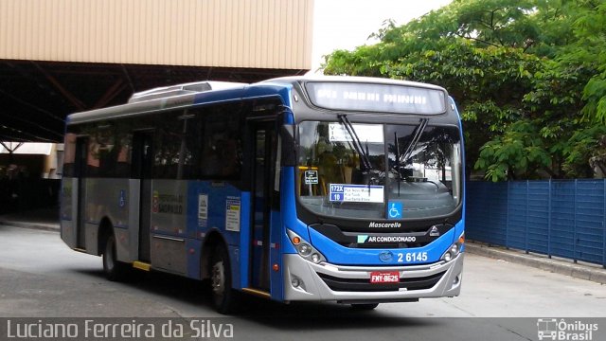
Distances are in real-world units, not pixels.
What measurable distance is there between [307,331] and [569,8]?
14.2 metres

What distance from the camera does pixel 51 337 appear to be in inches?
361

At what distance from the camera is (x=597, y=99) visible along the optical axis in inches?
755

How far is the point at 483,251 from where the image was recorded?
76.8 ft

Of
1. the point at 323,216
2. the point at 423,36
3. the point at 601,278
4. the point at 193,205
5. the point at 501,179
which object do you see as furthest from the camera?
the point at 423,36

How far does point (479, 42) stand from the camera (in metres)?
29.4

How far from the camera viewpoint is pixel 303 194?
9812 millimetres

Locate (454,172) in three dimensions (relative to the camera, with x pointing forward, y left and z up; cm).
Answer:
(1062, -189, -3)

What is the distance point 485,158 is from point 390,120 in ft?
46.9

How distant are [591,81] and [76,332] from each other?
13704 mm

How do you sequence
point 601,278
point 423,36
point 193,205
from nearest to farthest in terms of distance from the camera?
point 193,205, point 601,278, point 423,36

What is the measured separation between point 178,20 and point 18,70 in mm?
6971

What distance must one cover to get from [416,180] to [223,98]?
113 inches

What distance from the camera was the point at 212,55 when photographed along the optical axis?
27.0 m

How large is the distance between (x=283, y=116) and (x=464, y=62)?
16541mm

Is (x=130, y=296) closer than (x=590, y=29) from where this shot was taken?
Yes

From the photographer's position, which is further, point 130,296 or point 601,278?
point 601,278

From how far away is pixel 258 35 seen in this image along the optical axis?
26891 mm

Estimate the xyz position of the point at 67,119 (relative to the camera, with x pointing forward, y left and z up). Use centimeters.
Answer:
(1741, 480, 103)

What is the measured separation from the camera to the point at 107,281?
15180 mm

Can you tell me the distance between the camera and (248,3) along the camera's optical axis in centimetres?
2686

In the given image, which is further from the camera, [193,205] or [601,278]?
[601,278]

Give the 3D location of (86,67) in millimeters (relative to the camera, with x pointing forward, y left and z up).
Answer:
(29312, 7429, 3528)
